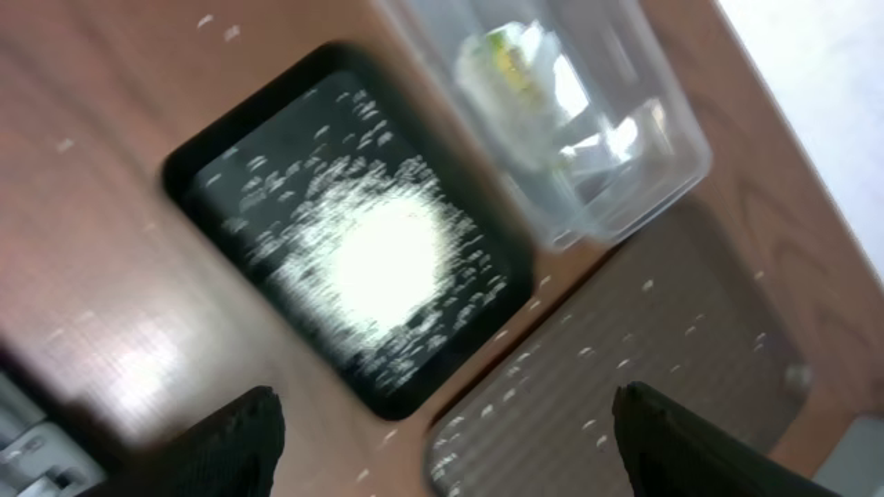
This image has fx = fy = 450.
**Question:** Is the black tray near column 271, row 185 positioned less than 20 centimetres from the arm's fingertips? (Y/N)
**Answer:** N

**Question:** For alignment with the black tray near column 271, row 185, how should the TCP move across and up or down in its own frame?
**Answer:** left by 14.4 centimetres; down by 4.3 centimetres

